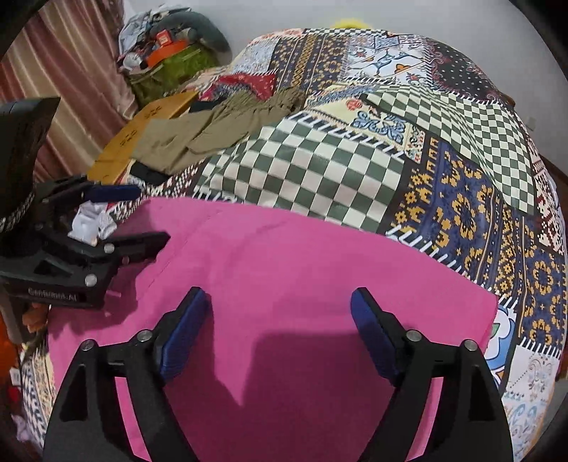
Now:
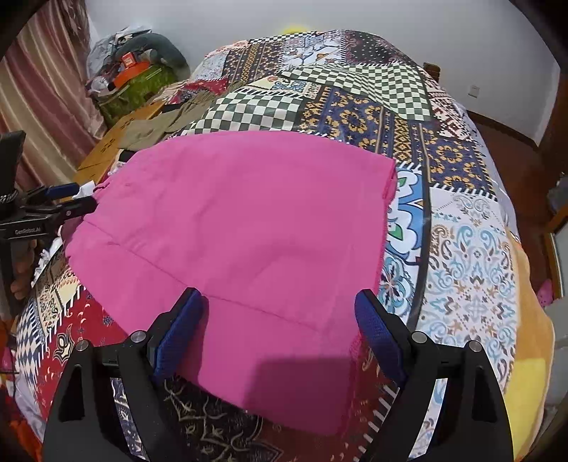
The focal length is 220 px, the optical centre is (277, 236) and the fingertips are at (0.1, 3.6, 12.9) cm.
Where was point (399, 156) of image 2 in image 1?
[501, 284]
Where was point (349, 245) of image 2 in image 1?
out of view
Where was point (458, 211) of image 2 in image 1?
[526, 387]
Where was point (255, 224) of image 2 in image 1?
out of view
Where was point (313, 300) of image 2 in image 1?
out of view
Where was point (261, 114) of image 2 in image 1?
[337, 182]
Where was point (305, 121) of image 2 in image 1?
[406, 209]
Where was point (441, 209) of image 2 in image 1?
[514, 385]
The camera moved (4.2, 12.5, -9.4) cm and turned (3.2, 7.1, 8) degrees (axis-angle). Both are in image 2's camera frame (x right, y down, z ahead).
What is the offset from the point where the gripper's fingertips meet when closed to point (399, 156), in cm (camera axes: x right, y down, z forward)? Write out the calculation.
Same point in image 1: (501, 284)
Lens distortion: too large to triangulate
Estimated depth ≈ 23.5 cm
Right of the camera ≈ 15.5 cm
Down from the camera ≈ -10.2 cm
Offset = (right, down, depth) - fingertips = (15.5, -10.2, 23.5) - (0.1, 3.6, 12.9) = (15.4, -13.8, 10.6) cm
Between the fingers? no
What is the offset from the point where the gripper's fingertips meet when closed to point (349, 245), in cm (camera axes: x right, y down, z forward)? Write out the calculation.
Same point in image 1: out of view, so can't triangulate
Estimated depth ≈ 13.1 cm
Right of the camera ≈ 4.5 cm
Down from the camera ≈ 0.6 cm
Offset = (right, down, depth) - fingertips = (4.5, 0.6, 13.1) - (0.1, 3.6, 12.9) = (4.4, -3.0, 0.2) cm
Between the fingers? no
